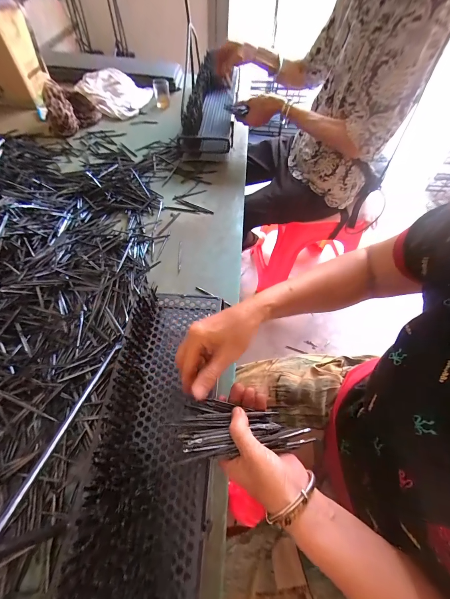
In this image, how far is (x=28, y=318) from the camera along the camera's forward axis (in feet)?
1.56

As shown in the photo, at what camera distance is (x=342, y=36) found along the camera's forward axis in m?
0.69

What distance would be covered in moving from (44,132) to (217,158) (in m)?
0.64

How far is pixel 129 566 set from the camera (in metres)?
0.25

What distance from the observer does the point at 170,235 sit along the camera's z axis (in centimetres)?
63.2

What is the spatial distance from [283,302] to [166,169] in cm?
65.5

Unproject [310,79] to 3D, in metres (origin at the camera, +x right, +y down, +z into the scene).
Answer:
(0.287, -0.736, 0.866)

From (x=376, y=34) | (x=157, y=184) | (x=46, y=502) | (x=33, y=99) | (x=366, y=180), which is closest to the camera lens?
(x=46, y=502)

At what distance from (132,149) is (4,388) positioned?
763 millimetres

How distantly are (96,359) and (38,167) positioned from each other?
26.26 inches

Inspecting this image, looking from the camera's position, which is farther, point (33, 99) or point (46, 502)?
point (33, 99)

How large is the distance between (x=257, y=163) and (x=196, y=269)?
0.67m

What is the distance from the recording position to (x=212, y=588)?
12.86 inches

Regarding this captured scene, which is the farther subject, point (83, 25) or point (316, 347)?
point (83, 25)

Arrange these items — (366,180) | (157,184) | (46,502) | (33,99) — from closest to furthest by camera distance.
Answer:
(46,502), (157,184), (366,180), (33,99)

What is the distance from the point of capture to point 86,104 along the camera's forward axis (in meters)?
0.87

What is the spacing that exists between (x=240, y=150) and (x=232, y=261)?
18.15 inches

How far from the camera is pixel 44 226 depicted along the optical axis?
588mm

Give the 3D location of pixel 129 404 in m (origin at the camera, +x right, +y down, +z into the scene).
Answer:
(-0.126, 0.137, 0.339)

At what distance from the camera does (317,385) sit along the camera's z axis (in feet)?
1.50

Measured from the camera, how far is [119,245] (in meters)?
0.59

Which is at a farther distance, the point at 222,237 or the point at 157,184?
the point at 157,184

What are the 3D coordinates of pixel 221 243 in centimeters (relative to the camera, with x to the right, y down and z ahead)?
(-0.8, -13.6, 63.2)
